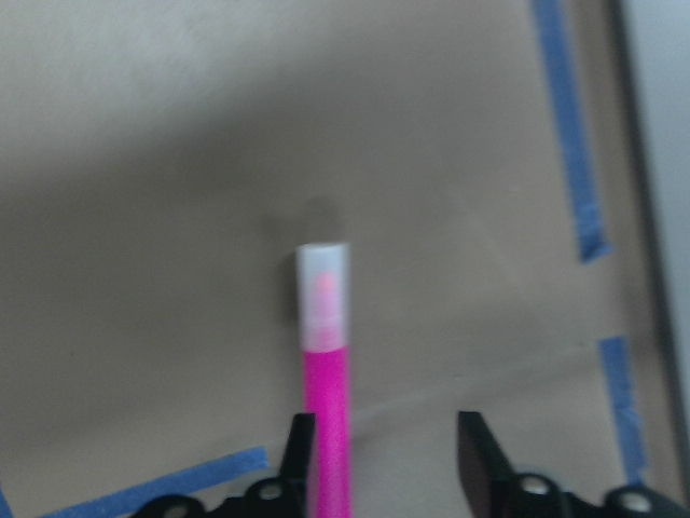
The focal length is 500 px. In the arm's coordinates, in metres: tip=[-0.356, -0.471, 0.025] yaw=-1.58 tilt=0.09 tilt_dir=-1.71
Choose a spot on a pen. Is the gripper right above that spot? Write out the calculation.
Pen: pixel (327, 378)
Spot straight below the gripper: (373, 399)
Error right in the image ≈ -0.018 m
Error up in the image ≈ 0.013 m
Image right, in the arm's axes = (cos(yaw), sin(yaw)) = (cos(-1.58), sin(-1.58)) = (-0.009, -1.000)
Image up, in the arm's axes = (-sin(yaw), cos(yaw)) = (1.000, -0.009)
Move = error right × image right + error up × image up = -0.018 × (-0.009, -1.000) + 0.013 × (1.000, -0.009) = (0.013, 0.018) m
New position = tip + move = (-0.356, -0.471) + (0.013, 0.018) = (-0.343, -0.453) m
Distance to move = √(0.013² + 0.018²) = 0.022 m
Lined up (within 0.02 m)? 0.022 ≥ 0.02, so no
